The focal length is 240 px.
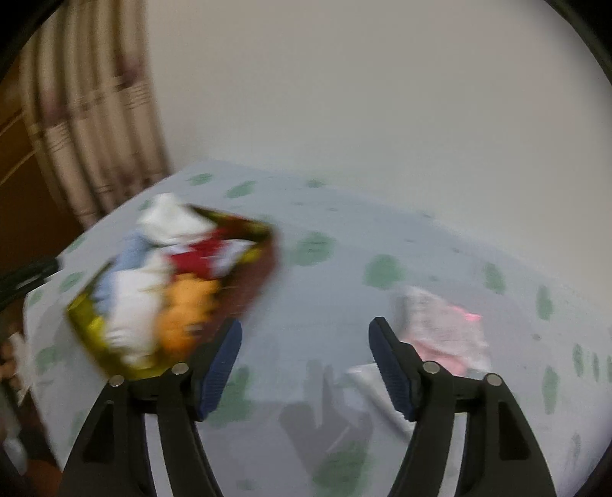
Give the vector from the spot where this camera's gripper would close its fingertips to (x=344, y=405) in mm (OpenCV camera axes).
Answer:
(31, 87, 41)

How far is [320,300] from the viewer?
0.252m

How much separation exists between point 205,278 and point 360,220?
23.9 cm

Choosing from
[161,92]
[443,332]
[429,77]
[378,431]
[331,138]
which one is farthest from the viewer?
[161,92]

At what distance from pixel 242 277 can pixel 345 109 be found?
0.304 m

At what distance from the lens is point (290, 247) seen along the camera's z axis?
0.313 meters

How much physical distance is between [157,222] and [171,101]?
0.549 meters

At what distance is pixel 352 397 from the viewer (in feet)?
0.573

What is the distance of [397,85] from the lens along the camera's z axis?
0.252 metres

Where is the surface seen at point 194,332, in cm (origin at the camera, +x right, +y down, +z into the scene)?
(-9.0, 5.9, 17.0)

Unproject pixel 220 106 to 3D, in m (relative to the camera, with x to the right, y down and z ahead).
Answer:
(-0.195, -0.349, 0.430)

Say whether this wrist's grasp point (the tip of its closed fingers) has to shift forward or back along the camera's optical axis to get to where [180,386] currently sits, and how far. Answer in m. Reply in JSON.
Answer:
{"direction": "back", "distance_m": 0.069}

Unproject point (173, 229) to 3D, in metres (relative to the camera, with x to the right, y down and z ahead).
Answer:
(-0.144, -0.032, 0.227)

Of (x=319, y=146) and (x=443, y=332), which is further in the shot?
(x=319, y=146)

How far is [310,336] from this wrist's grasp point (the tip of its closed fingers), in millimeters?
99

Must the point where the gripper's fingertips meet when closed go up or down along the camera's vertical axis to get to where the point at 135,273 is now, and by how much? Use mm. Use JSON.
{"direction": "up", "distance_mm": 22}

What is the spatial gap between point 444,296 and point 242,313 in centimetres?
23.4

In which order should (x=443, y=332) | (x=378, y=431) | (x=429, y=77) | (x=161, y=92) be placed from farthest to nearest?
1. (x=161, y=92)
2. (x=429, y=77)
3. (x=443, y=332)
4. (x=378, y=431)

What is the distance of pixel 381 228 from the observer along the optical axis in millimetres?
339

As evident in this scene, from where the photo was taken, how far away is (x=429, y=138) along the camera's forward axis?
0.280 meters

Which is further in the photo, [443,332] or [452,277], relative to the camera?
[452,277]

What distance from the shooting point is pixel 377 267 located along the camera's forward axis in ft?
0.938

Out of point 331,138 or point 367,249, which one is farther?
point 331,138

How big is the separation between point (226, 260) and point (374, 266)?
17.7 cm

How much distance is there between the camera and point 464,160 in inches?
10.57

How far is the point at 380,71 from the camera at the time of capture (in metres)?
0.249

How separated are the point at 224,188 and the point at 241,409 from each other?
392mm
